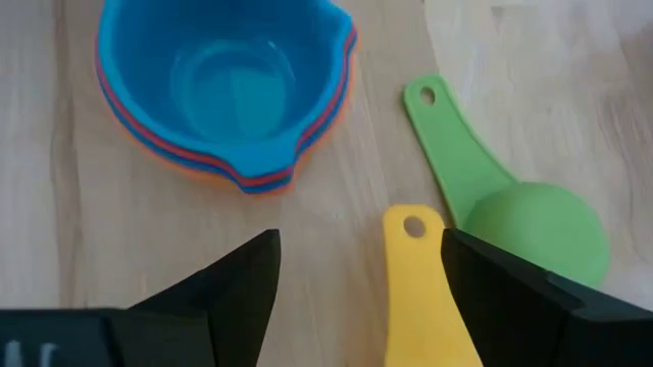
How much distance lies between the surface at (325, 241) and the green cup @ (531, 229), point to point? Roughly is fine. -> about 89 millimetres
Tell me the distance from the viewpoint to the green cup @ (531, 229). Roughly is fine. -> about 140 millimetres
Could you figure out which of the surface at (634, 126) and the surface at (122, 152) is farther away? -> the surface at (634, 126)
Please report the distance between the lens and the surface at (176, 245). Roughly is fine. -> about 142 millimetres
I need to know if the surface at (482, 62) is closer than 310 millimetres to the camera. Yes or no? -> yes
